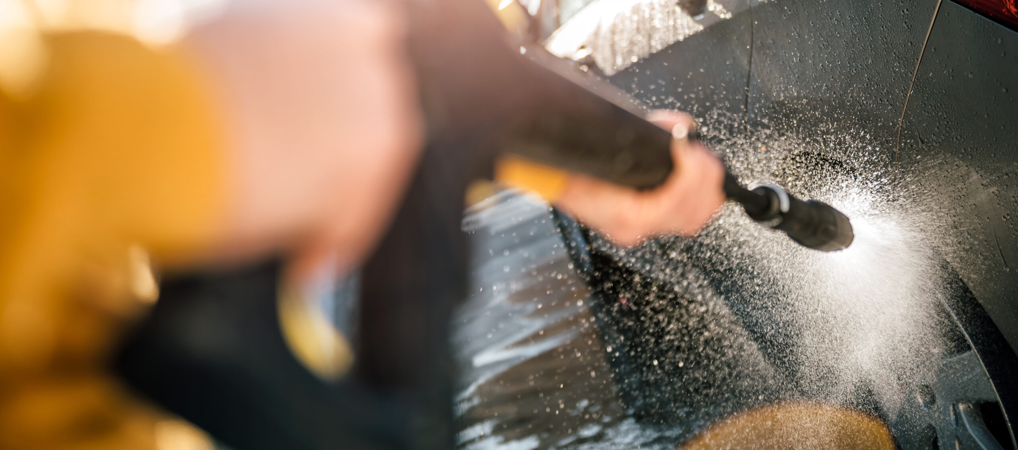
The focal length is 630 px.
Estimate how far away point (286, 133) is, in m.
0.221
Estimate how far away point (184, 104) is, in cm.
20.5
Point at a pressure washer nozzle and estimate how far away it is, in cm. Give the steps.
Pixel: (794, 216)
Edge pixels: (725, 186), (852, 239)
Size in the image = sqrt((852 - 725)**2 + (239 - 186)**2) = 138 px
Real size ~ 10.5 cm
Distance = focal length * real size / size in the image = 630 * 10.5 / 138 = 47.9 cm
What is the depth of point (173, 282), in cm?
21.4
